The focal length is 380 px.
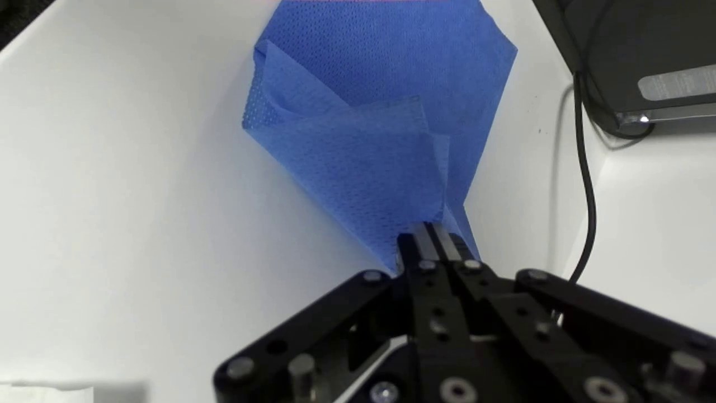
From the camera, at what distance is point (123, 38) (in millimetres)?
219

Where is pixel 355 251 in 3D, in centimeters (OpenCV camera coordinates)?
(0.3, 4.2, 32.2)

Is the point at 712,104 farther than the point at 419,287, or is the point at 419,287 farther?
the point at 712,104

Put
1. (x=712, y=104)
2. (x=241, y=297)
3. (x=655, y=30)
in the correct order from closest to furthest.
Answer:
(x=241, y=297)
(x=655, y=30)
(x=712, y=104)

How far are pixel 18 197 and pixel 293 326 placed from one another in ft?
0.62

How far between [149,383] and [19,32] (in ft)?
0.69

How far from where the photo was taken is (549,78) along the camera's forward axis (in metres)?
0.48

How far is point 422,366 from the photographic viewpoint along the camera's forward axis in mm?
77

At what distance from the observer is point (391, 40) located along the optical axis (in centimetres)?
32.4

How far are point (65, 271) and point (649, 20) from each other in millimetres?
554

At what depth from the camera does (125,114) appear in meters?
0.22

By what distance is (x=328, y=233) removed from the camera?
30.5 centimetres

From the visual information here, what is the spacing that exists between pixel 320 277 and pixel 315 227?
4.0cm

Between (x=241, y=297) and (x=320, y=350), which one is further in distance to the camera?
(x=241, y=297)

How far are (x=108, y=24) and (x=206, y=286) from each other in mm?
165

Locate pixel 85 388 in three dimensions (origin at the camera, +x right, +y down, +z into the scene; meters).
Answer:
(-0.152, 0.107, 0.218)

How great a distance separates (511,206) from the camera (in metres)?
0.45

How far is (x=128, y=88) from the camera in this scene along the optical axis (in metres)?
0.22

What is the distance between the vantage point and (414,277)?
0.12 metres

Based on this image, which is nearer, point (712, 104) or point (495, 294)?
point (495, 294)

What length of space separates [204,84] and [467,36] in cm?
26.2

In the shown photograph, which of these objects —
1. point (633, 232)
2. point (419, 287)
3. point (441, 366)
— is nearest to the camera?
point (441, 366)

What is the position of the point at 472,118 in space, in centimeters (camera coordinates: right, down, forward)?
(12.3, -8.4, 39.2)
